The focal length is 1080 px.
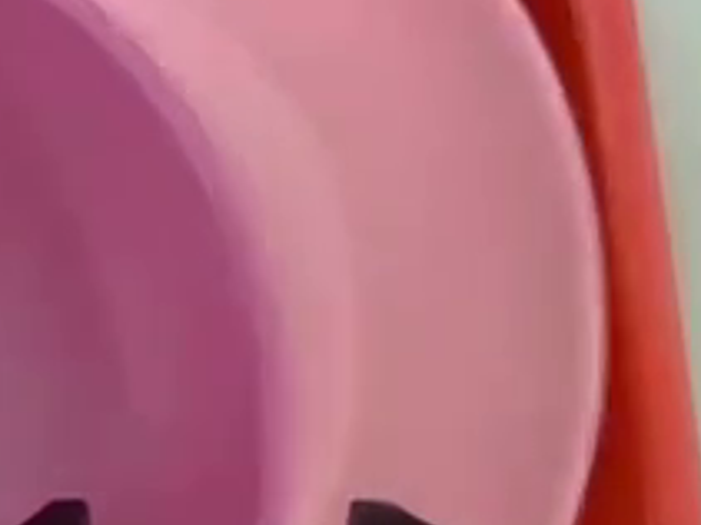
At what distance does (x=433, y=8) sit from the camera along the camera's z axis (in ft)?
0.681

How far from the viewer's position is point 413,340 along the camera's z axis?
0.214m

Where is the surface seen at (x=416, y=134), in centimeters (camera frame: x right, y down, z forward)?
(1.1, -2.3, 21.2)

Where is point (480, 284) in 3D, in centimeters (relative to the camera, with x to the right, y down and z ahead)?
(2.3, 0.4, 21.2)

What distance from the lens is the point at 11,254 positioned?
0.624 ft

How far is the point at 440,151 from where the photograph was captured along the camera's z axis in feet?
0.694

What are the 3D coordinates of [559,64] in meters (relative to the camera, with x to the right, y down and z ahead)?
(0.035, -0.034, 0.207)

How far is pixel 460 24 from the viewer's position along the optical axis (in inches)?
8.17

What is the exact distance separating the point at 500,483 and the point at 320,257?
5.4cm

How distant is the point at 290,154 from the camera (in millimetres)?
215

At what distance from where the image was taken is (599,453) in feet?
0.678

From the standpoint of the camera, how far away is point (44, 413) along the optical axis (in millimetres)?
191

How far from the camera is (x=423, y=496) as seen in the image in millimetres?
211
